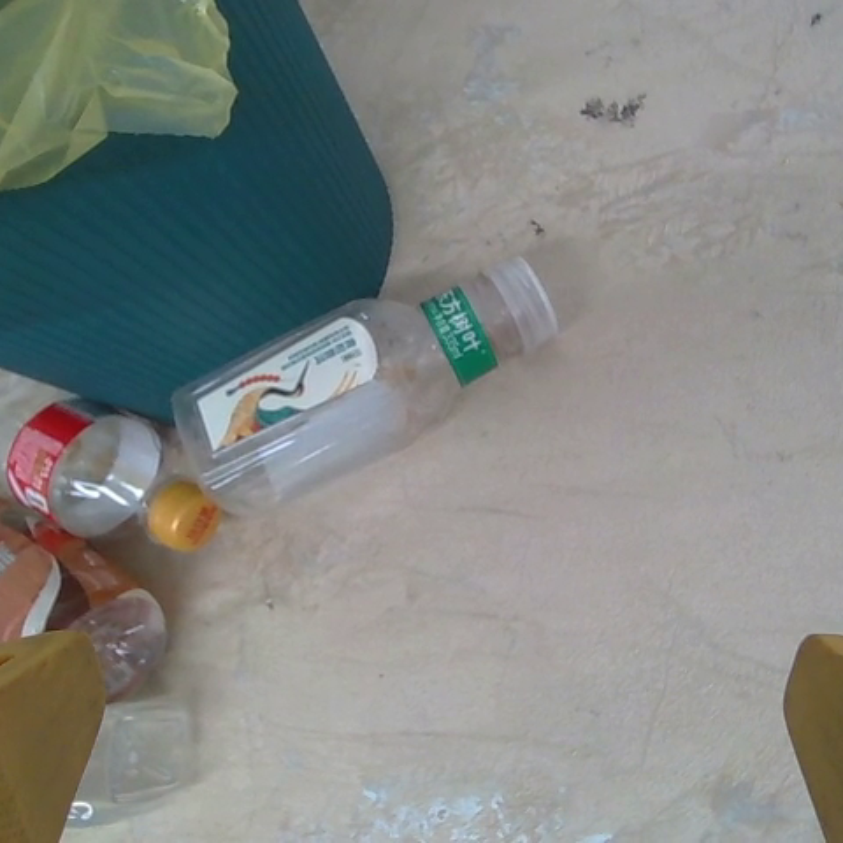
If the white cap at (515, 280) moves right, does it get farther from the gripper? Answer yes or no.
yes
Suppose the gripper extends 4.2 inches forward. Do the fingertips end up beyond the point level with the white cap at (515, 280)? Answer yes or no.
no
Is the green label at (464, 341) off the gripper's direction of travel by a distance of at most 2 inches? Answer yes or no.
yes
